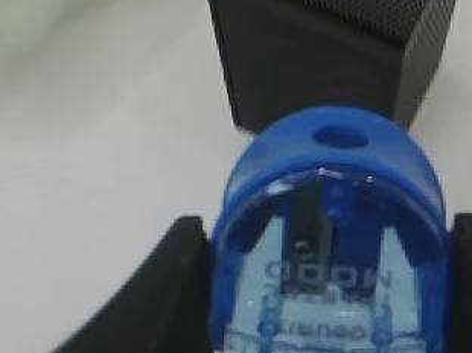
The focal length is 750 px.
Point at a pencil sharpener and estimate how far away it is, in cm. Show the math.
Pixel: (331, 250)
Edge pixels: (212, 241), (449, 241)
Size in pixels = 449 - 212 = 237 px
Physical size ≈ 3.4 cm
Distance from the camera = focal length · physical size / size in pixels = 750 · 3.4 / 237 = 10.8 cm
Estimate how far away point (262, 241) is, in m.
0.108
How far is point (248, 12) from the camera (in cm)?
24.6
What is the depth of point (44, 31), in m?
0.356
